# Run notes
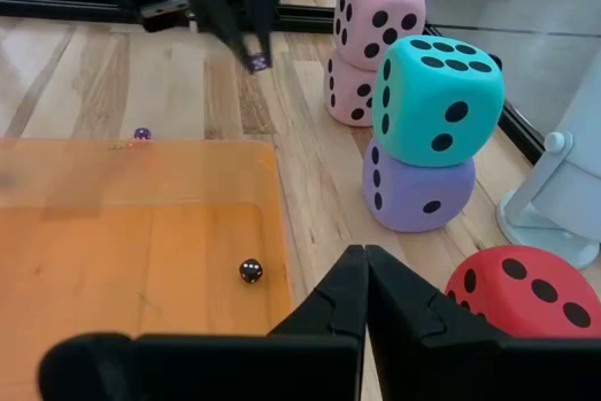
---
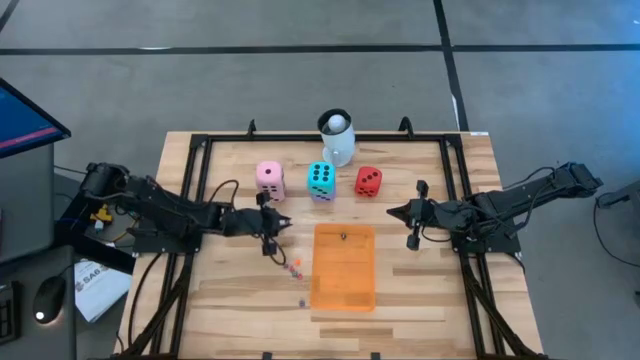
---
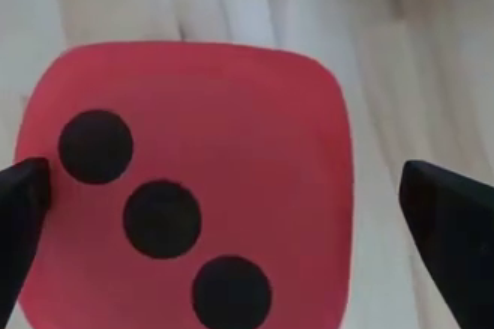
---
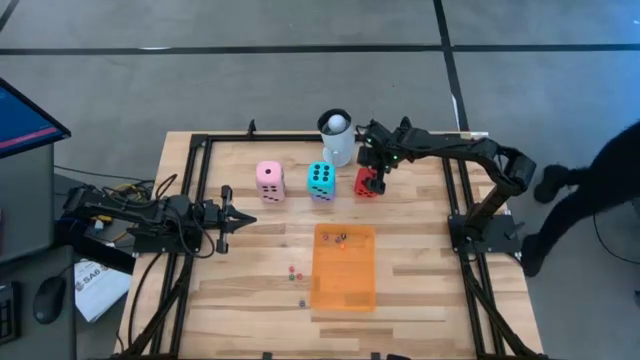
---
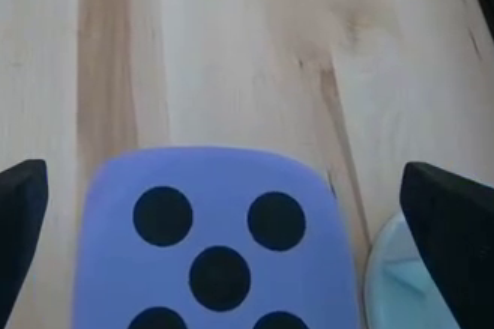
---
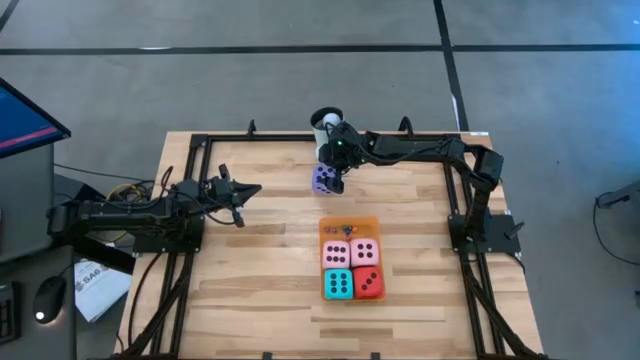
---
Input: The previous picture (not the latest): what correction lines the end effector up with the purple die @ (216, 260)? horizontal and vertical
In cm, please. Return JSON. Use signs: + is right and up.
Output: {"right_cm": 0, "up_cm": -3}
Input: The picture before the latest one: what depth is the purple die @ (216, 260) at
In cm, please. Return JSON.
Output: {"answer_cm": 14}
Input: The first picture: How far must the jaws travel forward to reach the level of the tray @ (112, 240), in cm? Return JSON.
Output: {"answer_cm": 18}
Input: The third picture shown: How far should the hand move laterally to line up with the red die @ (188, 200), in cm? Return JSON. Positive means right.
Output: {"right_cm": -1}
